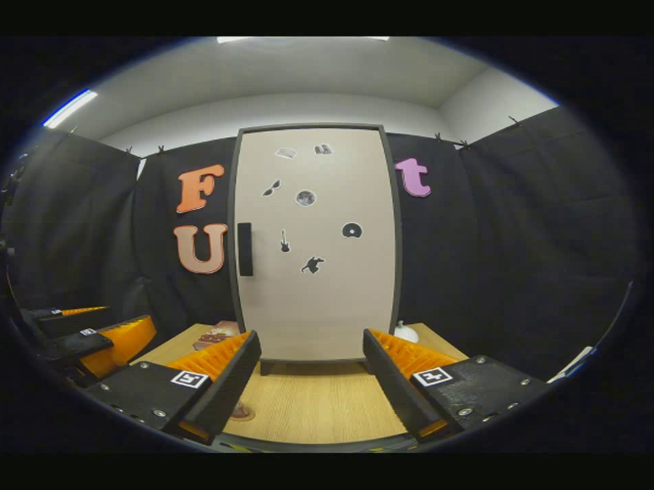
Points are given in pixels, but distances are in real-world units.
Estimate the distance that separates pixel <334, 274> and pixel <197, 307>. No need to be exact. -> 99 centimetres
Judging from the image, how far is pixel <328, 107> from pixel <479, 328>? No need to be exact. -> 211 centimetres
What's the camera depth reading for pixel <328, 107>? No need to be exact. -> 150 centimetres
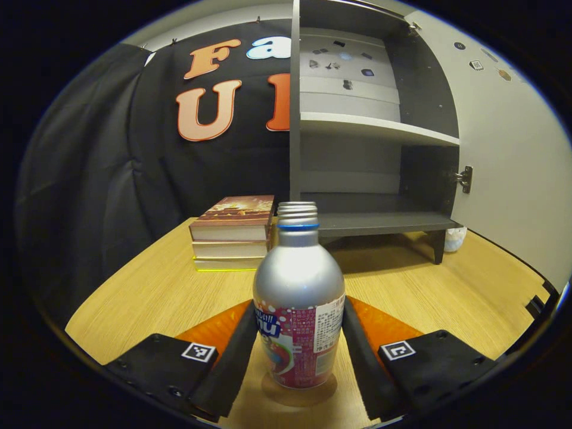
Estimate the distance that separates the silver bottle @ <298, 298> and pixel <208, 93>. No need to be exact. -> 91 centimetres
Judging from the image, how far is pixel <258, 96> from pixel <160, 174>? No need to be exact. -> 60 centimetres
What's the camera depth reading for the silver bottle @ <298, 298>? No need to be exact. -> 9 centimetres
